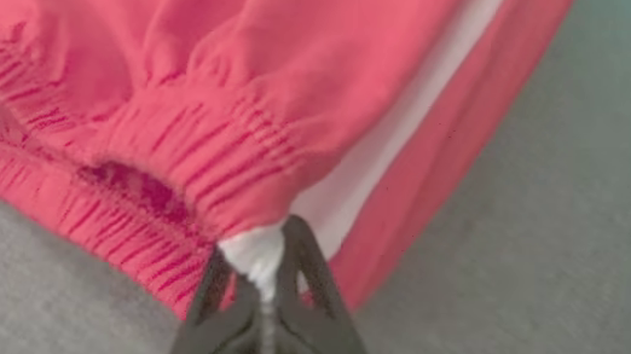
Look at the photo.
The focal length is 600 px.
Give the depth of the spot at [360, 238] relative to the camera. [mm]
Roughly 127 mm.
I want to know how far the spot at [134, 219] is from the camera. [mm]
Estimated at 157 mm.
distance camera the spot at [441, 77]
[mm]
It's 143 mm away.
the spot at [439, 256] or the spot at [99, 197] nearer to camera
The spot at [99, 197] sits closer.
